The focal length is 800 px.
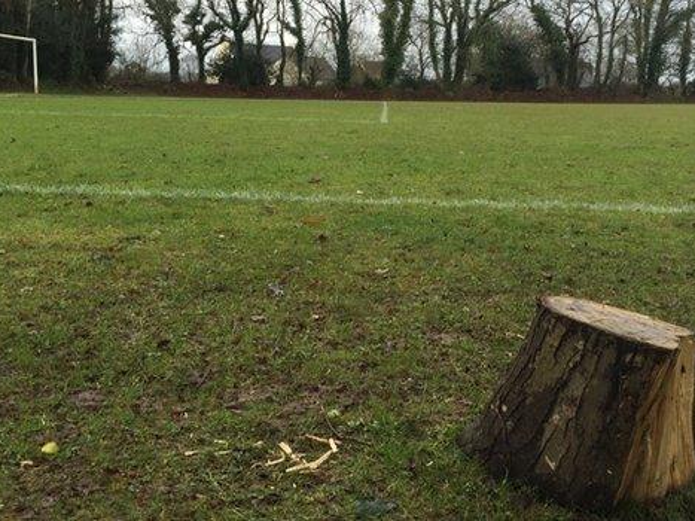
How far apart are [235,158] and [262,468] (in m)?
7.57

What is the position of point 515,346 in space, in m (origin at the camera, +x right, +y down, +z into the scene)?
(0.78, 0.40, 3.73)

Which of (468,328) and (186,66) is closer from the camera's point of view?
(468,328)

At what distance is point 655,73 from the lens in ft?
165

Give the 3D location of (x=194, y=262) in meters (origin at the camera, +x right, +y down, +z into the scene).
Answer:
(-0.93, 0.01, 4.92)

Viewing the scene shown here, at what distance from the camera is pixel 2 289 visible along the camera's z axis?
4.33 meters

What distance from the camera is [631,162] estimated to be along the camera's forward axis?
33.5 ft

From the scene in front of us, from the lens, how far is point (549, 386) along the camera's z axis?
249 centimetres

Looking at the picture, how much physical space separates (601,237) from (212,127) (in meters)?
10.9

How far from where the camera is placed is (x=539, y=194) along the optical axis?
24.7ft

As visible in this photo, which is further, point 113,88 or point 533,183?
point 113,88

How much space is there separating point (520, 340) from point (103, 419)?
191 cm

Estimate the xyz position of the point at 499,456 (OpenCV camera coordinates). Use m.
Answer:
(0.50, 0.64, 2.62)

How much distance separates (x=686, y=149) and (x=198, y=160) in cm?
734

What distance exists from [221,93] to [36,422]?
1652 inches

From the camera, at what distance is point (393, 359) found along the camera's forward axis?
3564 millimetres

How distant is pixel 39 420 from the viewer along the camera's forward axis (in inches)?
116

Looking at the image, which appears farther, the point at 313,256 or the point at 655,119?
the point at 655,119

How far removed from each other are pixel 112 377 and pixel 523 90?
152ft

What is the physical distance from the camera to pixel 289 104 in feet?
98.8

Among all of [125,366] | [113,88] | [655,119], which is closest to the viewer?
[125,366]

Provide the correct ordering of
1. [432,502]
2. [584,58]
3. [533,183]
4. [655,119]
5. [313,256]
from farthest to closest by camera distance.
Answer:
[584,58], [655,119], [533,183], [313,256], [432,502]

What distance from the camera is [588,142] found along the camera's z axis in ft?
43.8
